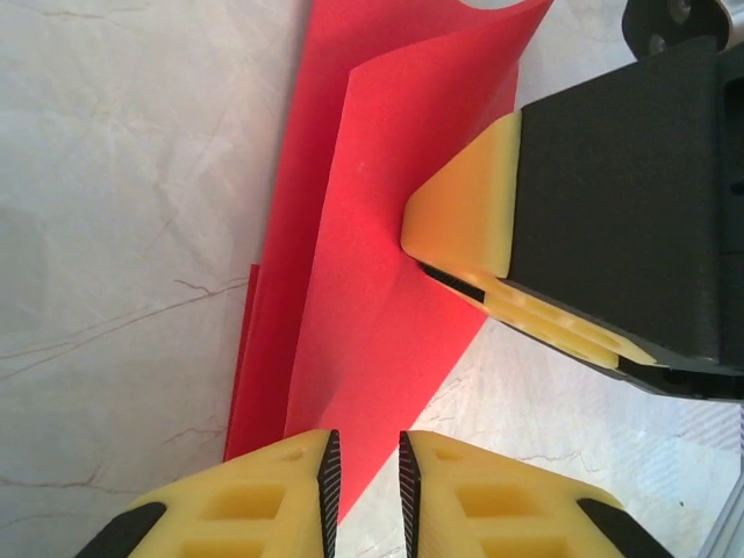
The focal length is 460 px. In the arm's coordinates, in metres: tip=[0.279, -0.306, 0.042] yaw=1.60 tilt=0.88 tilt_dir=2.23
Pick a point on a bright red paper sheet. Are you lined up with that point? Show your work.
Bright red paper sheet: at (355, 337)
Spot straight below the gripper: (304, 430)
Error right in the image ≈ 0.014 m
Error up in the image ≈ 0.022 m
Image right, in the arm's axes = (cos(yaw), sin(yaw)) = (cos(1.60), sin(1.60)) = (-0.029, 1.000)
Image up, in the arm's axes = (-sin(yaw), cos(yaw)) = (-1.000, -0.029)
Move = error right × image right + error up × image up = 0.014 × (-0.029, 1.000) + 0.022 × (-1.000, -0.029) = (-0.022, 0.013) m
Goal = tip + move = (0.279, -0.306) + (-0.022, 0.013) = (0.257, -0.293) m
Length of the move = √((-0.022)² + 0.013²) = 0.026 m
Lined up (within 0.02 m)? 0.026 ≥ 0.02, so no
